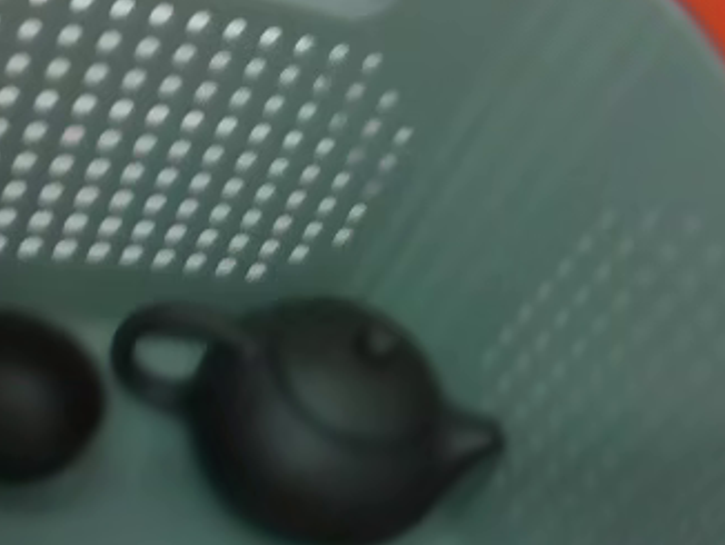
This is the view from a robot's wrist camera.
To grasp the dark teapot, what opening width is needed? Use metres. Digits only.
0.085
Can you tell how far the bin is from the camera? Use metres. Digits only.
0.347
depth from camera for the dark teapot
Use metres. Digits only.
0.374
